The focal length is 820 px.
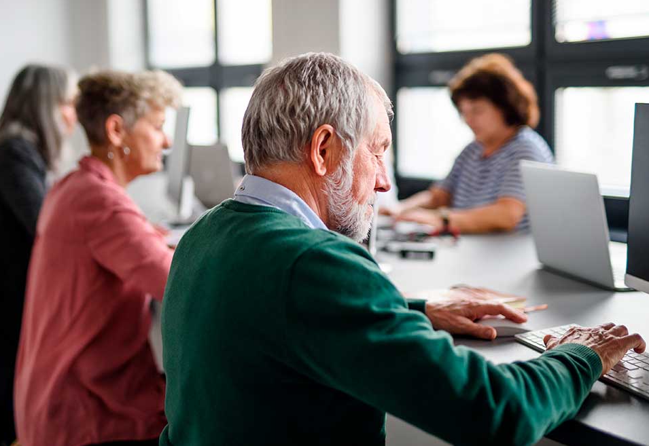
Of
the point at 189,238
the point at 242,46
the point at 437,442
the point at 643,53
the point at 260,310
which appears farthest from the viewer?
the point at 242,46

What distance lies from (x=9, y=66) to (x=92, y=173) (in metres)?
3.79

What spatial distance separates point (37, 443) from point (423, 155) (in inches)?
106

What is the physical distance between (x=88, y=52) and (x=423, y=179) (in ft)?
9.59

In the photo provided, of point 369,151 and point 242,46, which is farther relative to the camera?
point 242,46

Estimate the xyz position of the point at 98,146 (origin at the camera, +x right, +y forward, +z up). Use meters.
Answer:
(-0.61, 2.22, 0.21)

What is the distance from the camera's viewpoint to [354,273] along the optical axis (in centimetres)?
102

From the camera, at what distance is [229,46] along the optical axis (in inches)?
201

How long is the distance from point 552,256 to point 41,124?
1.91 meters

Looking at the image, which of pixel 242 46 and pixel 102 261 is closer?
pixel 102 261

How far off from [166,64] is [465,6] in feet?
8.74

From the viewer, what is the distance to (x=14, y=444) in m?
2.07

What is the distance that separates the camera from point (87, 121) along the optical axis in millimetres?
2236

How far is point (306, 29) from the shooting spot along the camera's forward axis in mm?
4097

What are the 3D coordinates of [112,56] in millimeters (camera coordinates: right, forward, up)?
(-1467, 5682, 1152)

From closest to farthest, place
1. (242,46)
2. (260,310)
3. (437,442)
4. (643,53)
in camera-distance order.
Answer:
(260,310)
(437,442)
(643,53)
(242,46)

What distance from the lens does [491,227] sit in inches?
118

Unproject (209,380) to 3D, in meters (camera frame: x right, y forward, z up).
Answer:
(-0.16, 1.11, -0.21)

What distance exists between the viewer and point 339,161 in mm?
1214

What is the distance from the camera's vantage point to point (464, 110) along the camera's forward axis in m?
3.35

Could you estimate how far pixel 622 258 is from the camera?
2.26m

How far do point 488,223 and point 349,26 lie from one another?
4.78 feet

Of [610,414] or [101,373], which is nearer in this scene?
[610,414]
